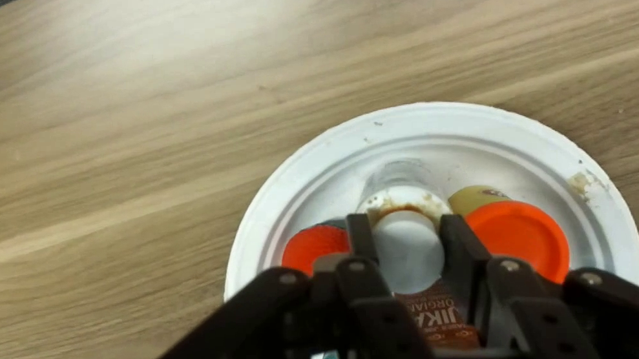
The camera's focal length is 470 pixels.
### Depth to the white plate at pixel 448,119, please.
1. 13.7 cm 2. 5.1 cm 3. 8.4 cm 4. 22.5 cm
4.

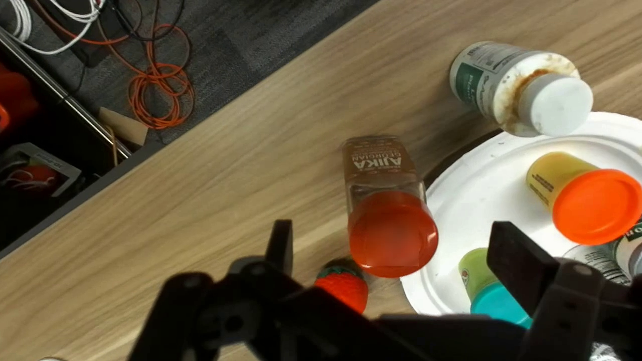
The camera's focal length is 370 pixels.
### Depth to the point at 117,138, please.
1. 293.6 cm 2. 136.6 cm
2.

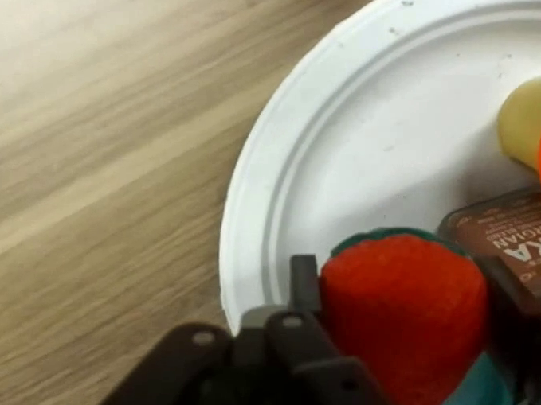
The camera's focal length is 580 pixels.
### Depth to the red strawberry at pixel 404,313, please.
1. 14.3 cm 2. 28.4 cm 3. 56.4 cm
1.

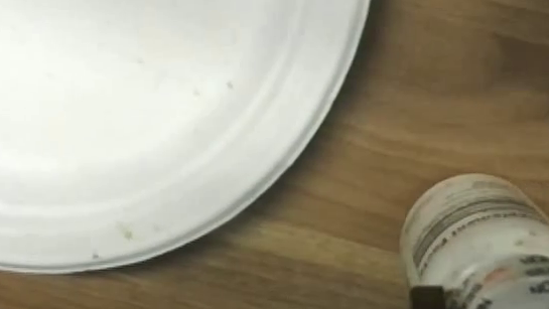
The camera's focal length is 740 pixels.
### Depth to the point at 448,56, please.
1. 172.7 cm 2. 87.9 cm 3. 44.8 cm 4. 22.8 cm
4.

